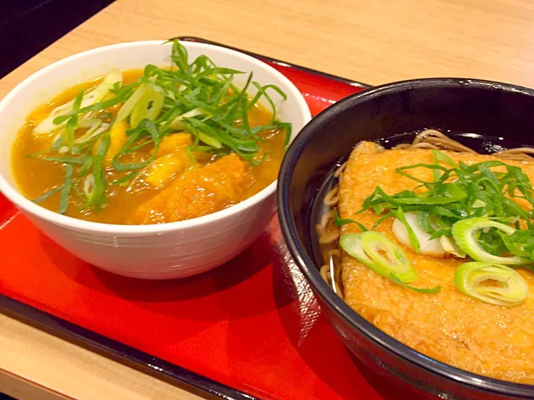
### Identify the larger of the brown broth near column 124, row 195 and the sliced green onion near column 380, row 263. Reply in plain English.
bigger is the brown broth

### Find the depth of the sliced green onion near column 380, row 263. (Unit: mm) Reply in plain English.
About 259 mm from the camera.

### What's the distance to the brown broth near column 124, row 195 from the camera position, in mm? Reply in plain English.
281 mm from the camera.

